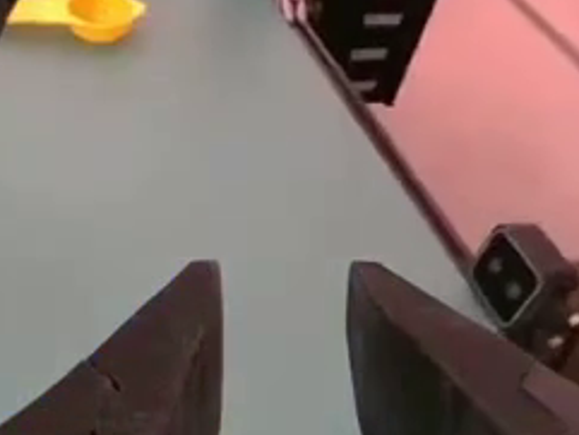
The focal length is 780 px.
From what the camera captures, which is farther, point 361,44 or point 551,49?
point 551,49

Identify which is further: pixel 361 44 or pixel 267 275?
pixel 361 44

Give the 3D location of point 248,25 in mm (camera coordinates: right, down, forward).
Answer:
(-35, -162, 647)

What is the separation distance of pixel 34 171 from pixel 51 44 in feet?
0.457

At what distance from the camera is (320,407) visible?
38.9 centimetres

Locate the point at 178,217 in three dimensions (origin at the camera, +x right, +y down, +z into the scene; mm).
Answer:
(-66, 0, 460)

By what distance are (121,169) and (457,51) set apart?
215.7 cm

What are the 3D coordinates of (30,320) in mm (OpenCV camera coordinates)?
(-129, 51, 380)

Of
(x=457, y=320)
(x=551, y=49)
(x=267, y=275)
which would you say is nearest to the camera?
(x=457, y=320)

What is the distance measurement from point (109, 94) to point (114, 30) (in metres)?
0.068

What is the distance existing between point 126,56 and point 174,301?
512 millimetres

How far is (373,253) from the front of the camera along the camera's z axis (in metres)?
0.485

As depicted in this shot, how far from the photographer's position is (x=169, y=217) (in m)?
0.458

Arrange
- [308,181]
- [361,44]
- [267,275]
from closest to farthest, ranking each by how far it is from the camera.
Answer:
[267,275] < [308,181] < [361,44]

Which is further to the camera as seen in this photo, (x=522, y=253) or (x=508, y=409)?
(x=522, y=253)

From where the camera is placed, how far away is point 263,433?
37.1 centimetres

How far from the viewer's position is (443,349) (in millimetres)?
80

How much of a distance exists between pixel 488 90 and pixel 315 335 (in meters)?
2.052

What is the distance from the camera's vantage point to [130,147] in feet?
1.633

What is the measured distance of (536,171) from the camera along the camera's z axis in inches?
82.07

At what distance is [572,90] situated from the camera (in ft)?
7.965

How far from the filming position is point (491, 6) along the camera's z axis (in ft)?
8.967
